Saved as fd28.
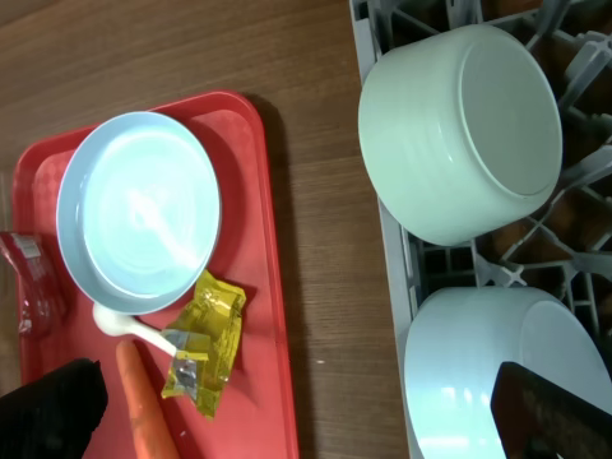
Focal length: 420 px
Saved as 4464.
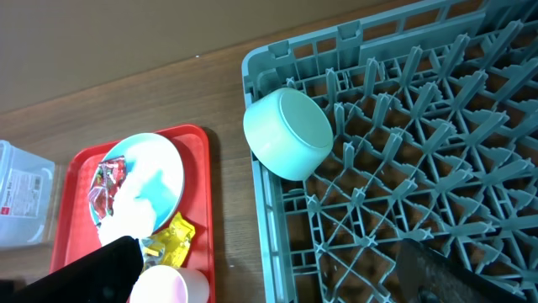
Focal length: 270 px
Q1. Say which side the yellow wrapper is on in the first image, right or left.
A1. left

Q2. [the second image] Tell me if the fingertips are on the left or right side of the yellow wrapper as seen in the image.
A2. right

